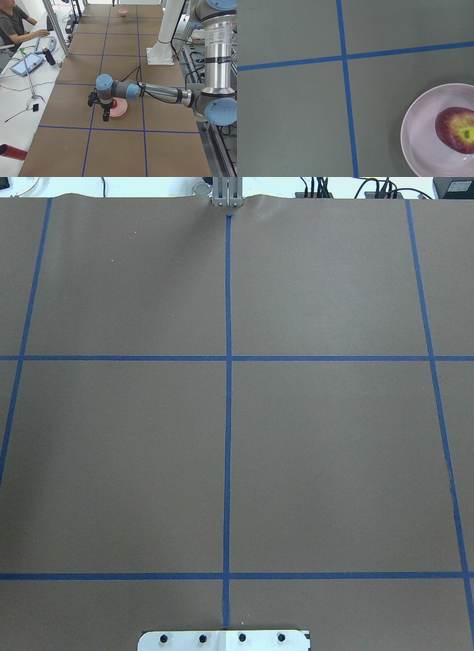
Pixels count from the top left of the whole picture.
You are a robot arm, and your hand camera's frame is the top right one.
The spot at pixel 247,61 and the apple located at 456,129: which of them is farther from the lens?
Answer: the spot at pixel 247,61
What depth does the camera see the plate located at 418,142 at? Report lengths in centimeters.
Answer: 34.2 centimeters
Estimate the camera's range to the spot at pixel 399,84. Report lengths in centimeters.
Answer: 34.8 centimeters
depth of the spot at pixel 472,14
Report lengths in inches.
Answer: 13.2 inches
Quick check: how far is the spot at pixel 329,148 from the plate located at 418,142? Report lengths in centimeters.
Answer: 18.1 centimeters
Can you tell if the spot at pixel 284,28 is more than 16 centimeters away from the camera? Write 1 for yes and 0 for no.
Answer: 1
